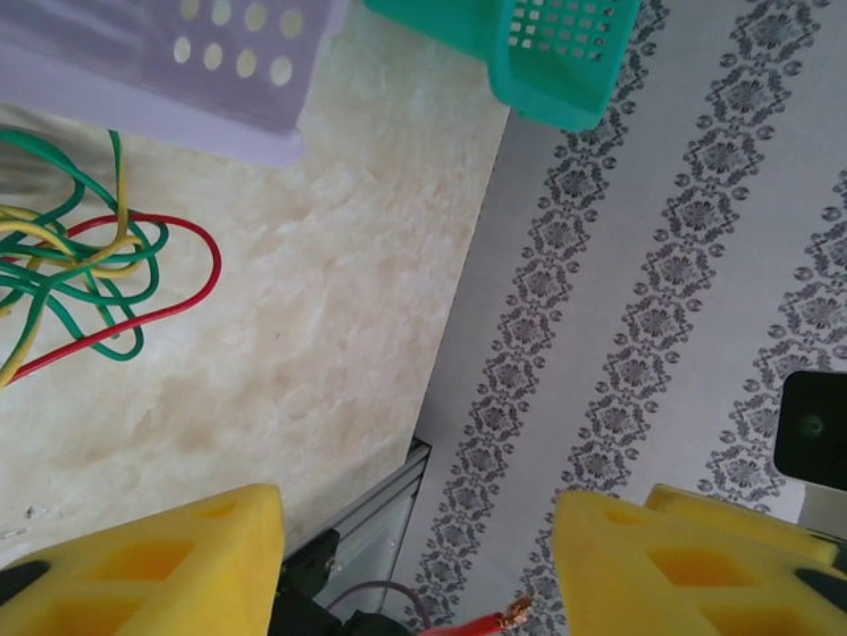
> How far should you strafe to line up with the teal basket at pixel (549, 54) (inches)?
Right by 4.2in
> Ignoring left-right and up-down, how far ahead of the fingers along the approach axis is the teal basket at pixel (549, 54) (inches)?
Around 16.0in
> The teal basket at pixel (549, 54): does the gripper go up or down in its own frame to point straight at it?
Up
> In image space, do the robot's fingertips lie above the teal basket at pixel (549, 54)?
No
